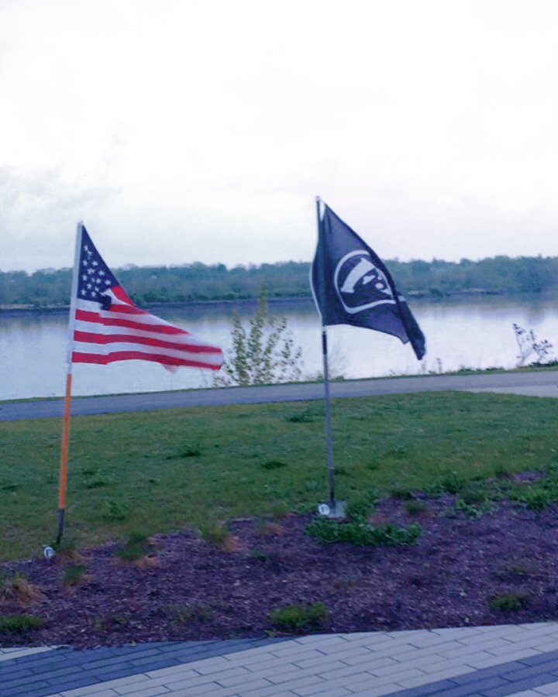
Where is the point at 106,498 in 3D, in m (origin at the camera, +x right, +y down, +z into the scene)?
(-1.67, 1.45, 8.82)

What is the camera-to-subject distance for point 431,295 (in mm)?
50844

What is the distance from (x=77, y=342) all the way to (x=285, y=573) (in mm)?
2401

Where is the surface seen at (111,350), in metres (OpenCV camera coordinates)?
(-1.33, 0.02, 7.24)

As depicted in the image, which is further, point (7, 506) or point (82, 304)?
point (7, 506)

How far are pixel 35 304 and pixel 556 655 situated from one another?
122ft

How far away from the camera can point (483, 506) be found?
8.03 metres

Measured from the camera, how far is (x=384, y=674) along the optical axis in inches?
188

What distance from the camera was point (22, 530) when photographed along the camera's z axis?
25.5 feet

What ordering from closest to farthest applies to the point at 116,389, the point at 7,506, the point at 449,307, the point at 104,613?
the point at 104,613, the point at 7,506, the point at 116,389, the point at 449,307

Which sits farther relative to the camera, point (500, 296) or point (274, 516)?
point (500, 296)

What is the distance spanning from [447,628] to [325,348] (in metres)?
3.11

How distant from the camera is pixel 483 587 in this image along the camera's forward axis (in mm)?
6098

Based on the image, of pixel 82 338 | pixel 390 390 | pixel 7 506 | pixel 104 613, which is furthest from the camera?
pixel 390 390

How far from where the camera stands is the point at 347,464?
10.1m

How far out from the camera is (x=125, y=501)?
868cm

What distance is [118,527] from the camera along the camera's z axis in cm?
779

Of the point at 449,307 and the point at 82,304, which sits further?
the point at 449,307

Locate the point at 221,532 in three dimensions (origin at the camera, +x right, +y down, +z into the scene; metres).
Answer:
(-0.45, 1.42, 7.03)

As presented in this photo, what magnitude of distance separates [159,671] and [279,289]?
38.1 metres

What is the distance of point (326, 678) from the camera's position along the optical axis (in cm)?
471

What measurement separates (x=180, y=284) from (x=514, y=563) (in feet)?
122

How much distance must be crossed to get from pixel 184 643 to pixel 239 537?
2.04 m
